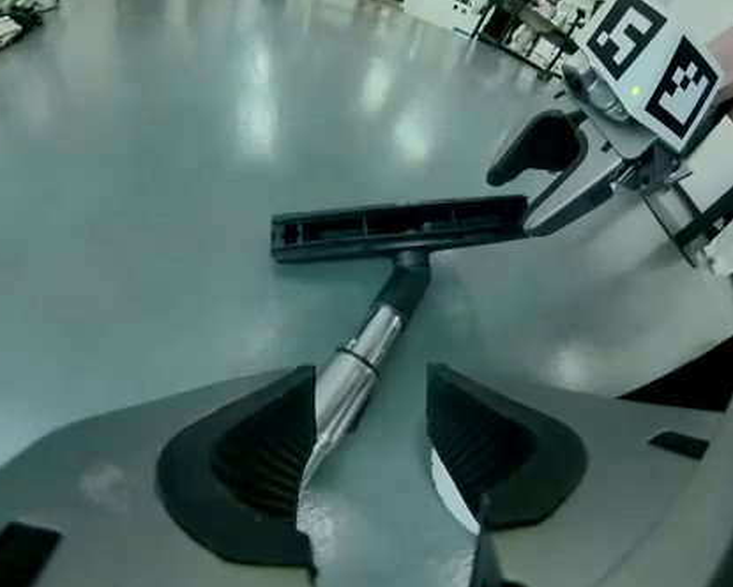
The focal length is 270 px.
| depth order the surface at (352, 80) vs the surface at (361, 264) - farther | surface at (352, 80) |
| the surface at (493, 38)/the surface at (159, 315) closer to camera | surface at (159, 315) |
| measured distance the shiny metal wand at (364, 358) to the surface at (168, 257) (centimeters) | 21 |
